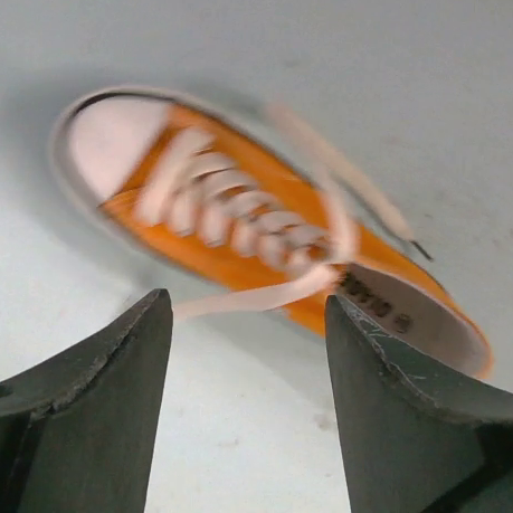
Is the white rubber toe cap at x=114, y=127 too wide for gripper fingers that max out at 0.02 m? Reply YES or NO. YES
Which way, right or left, should the small orange canvas sneaker be shifted to be centred horizontally in the image? Right
